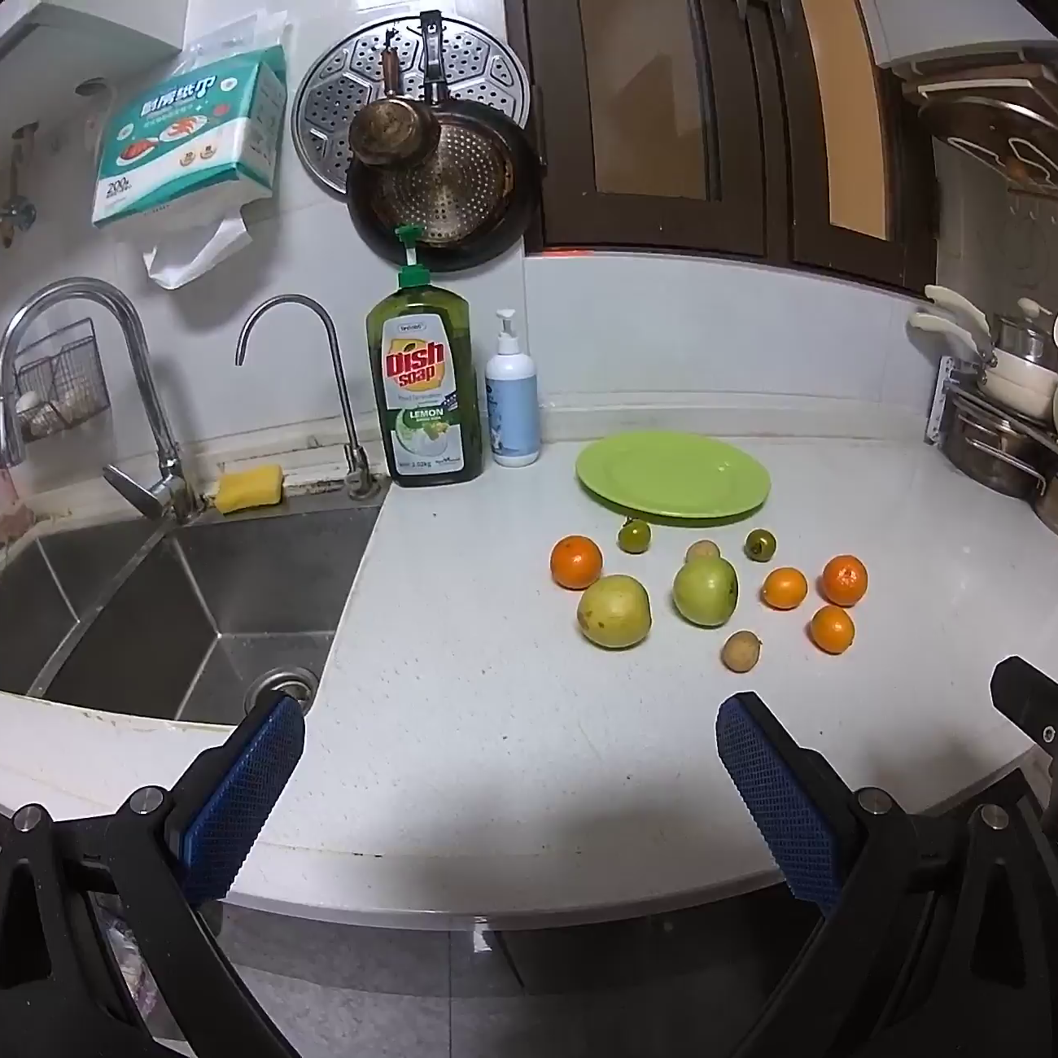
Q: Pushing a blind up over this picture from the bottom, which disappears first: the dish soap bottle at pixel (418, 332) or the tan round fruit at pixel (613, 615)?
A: the tan round fruit
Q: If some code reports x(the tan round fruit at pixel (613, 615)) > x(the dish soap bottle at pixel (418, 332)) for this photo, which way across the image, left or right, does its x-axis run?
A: right
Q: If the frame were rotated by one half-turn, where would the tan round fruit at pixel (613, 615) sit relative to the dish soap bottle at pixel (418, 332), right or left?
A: left
